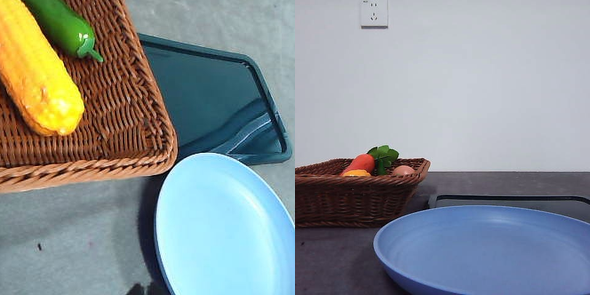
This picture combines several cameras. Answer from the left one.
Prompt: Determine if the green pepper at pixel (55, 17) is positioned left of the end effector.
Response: yes

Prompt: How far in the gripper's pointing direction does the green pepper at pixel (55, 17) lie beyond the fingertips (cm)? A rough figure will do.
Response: approx. 28 centimeters

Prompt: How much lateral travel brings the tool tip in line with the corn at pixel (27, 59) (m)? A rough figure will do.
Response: 0.09 meters to the left

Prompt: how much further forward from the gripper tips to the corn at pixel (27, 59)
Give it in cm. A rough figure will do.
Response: approx. 20 centimeters

